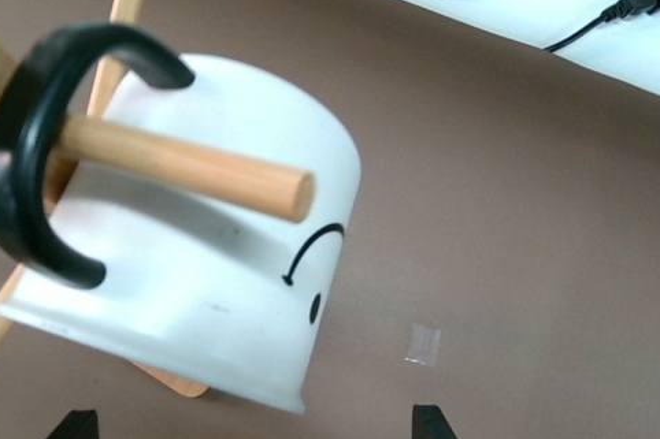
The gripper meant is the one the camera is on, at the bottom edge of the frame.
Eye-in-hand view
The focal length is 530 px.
[request] How do I reposition the tool tip sideways and up or down so it's aimed at the cup at (234, 282)? A rough figure will do.
[reply] 3 mm left; 50 mm up.
